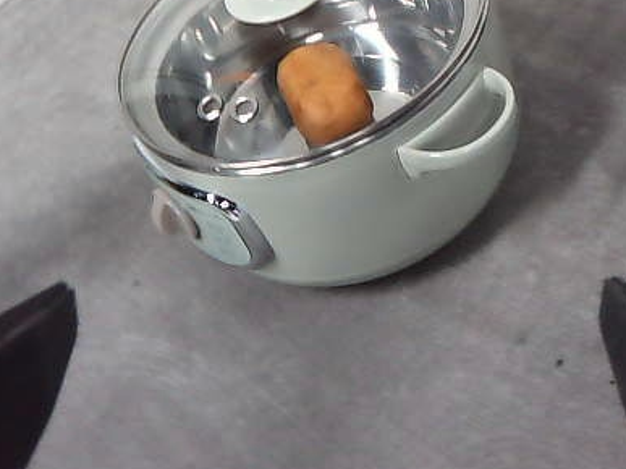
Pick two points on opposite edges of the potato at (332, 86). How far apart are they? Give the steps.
Actual size ≈ 5.1 cm
Edges: (288, 108), (358, 74)
Size in pixels = √((358 − 288)² + (108 − 74)²) = 78 px
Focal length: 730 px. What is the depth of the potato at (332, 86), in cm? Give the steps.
Depth = focal length × actual size / size in pixels = 730 × 5.1 / 78 = 47.7 cm
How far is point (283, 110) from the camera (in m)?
0.551
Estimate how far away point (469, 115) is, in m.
0.399
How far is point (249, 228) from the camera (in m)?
0.414
